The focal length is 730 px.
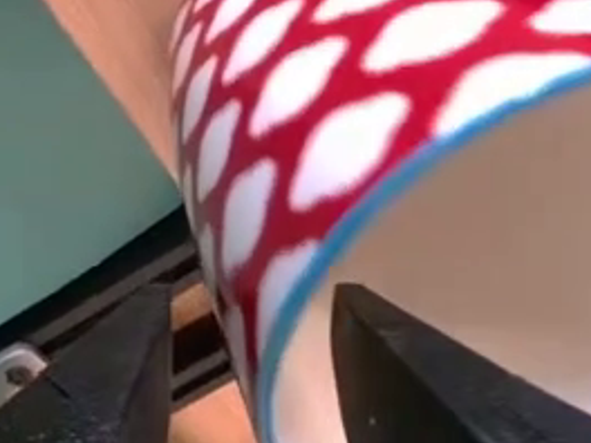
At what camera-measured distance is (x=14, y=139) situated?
22.7cm

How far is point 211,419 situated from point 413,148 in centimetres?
28.0

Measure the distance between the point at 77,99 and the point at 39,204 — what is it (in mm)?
43

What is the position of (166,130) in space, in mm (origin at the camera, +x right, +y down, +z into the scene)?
(-37, -26, 201)

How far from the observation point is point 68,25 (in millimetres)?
175

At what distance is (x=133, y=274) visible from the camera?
0.881 feet

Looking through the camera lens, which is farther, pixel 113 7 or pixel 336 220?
pixel 113 7

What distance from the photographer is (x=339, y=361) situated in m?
0.107

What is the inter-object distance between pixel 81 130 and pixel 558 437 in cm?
19.6

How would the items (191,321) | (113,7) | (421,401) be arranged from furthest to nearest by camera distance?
(191,321), (113,7), (421,401)

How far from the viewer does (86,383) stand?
0.231ft

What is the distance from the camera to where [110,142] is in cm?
23.9

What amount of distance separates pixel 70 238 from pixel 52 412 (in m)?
0.201

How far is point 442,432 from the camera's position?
7.5 cm

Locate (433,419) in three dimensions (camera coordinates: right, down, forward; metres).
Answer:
(0.014, 0.020, 0.077)

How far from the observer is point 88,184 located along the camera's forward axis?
24.5 centimetres
